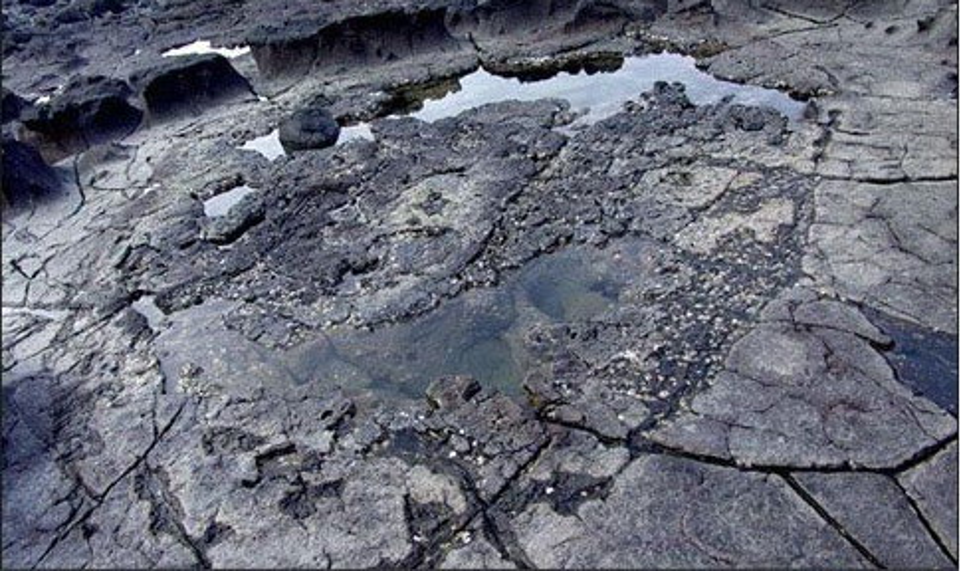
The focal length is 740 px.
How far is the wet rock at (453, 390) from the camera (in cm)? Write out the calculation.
Endpoints: (427, 399), (478, 381)
Physical span ≈ 22.8 cm
Span in the image = √((478 - 427)² + (399 - 381)²) = 54 px
Distance from the camera = focal length × physical span / span in the image = 740 × 22.8 / 54 = 312.4 cm
